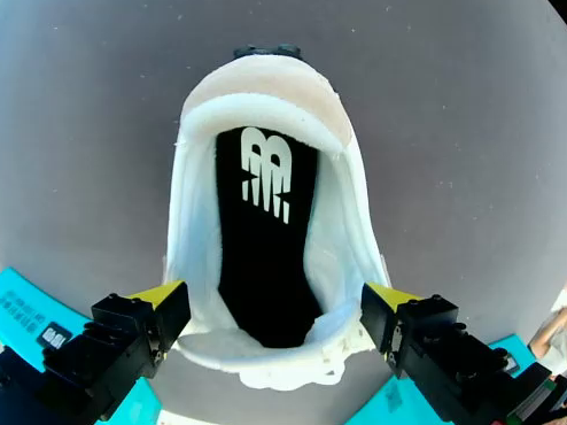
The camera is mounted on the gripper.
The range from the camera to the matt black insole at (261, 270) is 16 centimeters.
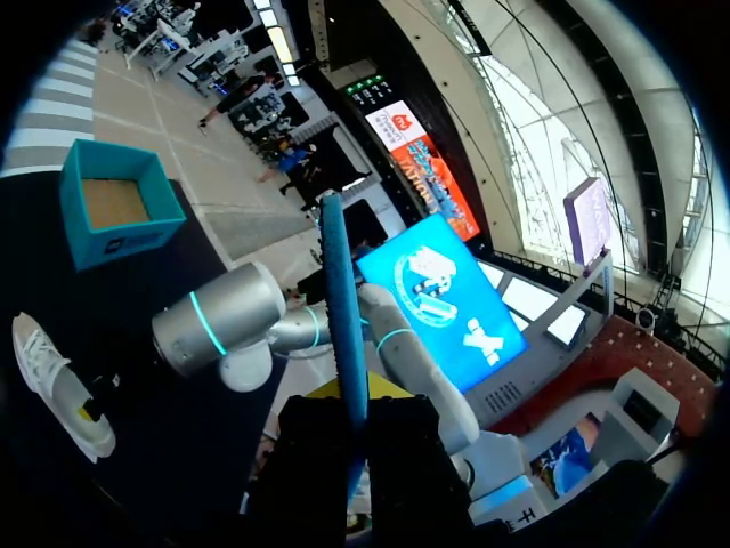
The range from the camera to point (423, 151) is 666 centimeters.
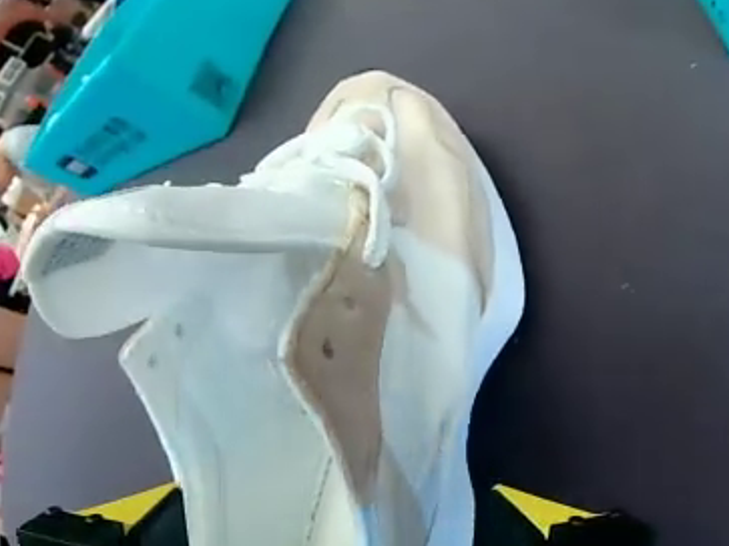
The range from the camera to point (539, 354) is 17 centimeters.
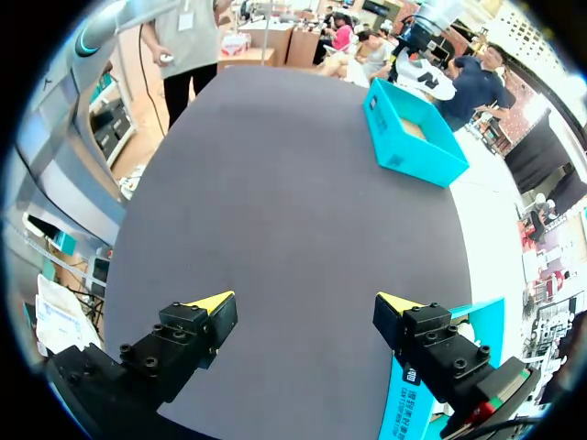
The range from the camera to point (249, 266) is 34 centimeters.
